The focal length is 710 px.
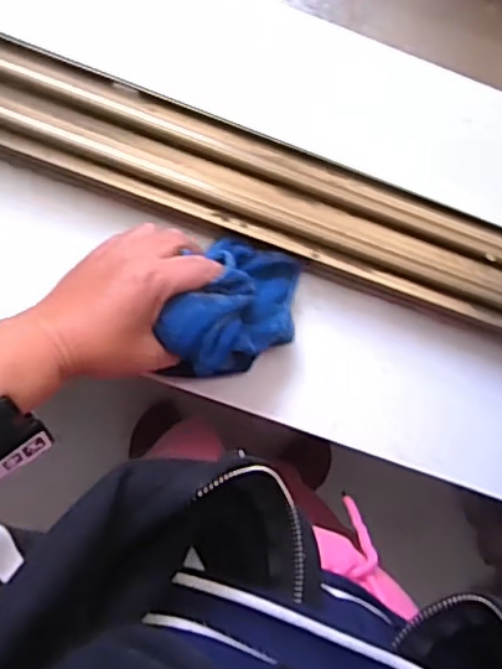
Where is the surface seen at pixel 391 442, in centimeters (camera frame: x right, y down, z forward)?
(12.2, 9.4, 60.5)

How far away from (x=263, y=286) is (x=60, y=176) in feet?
0.622

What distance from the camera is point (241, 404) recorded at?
57.9 centimetres

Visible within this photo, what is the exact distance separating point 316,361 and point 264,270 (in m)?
0.090

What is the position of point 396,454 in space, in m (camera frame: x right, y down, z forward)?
(0.126, 0.103, 0.604)

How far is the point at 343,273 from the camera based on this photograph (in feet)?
1.937

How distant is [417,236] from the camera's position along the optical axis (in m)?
0.596

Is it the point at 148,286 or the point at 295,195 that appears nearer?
the point at 148,286

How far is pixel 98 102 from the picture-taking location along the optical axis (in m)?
0.592

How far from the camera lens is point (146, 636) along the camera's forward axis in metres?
0.205

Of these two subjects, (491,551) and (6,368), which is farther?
(491,551)

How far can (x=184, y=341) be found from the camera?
19.52 inches

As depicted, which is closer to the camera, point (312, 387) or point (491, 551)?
point (312, 387)

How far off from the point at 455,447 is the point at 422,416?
1.55 inches

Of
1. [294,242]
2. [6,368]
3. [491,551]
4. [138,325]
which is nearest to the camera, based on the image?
[6,368]

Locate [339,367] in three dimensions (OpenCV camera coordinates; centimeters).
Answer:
(7.6, 2.8, 60.1)

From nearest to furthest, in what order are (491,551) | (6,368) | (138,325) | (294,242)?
(6,368) < (138,325) < (294,242) < (491,551)

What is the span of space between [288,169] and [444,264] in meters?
0.154

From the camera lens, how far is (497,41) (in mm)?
1418

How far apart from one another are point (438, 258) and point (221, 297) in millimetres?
204

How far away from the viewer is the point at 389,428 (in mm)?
608

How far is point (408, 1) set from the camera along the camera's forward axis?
4.656 ft

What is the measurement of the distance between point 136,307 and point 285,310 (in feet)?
0.436
